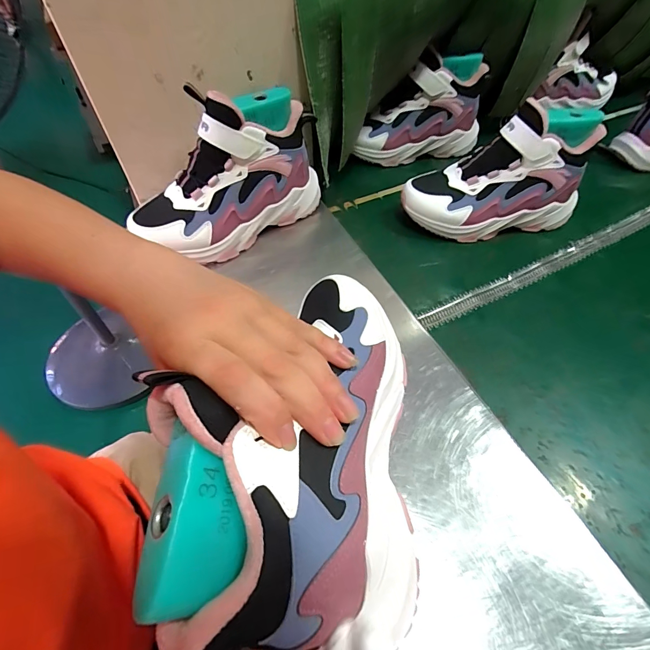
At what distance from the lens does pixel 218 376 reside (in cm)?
16.5

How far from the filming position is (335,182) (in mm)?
611

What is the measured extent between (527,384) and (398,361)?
18.5cm

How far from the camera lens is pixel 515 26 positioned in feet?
1.68

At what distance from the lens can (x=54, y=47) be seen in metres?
1.68

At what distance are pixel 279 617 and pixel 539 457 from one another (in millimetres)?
268

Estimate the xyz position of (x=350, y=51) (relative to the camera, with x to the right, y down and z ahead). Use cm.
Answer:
(3.0, -32.2, 43.4)

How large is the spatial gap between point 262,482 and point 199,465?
2.9 cm

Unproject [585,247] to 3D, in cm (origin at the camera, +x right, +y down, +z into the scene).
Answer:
(34.4, -10.2, 48.9)

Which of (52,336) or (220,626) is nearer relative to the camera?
(220,626)

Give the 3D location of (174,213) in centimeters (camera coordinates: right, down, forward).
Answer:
(-16.5, -12.3, 40.7)

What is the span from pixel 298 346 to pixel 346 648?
0.14 meters

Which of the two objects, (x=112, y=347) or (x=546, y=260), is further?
(x=112, y=347)

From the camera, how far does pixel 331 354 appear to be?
21.9 centimetres

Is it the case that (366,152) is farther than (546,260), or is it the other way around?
(366,152)

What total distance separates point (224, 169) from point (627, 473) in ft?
1.57

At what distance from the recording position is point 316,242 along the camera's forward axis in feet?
1.66

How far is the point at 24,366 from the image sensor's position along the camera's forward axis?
1265 millimetres

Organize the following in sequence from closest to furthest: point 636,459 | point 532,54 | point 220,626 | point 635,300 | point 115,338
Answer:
point 220,626
point 636,459
point 635,300
point 532,54
point 115,338

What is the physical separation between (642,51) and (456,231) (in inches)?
22.98

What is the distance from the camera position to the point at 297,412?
179mm

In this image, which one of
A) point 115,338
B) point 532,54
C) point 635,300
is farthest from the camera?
point 115,338

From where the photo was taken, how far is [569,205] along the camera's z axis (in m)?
0.49
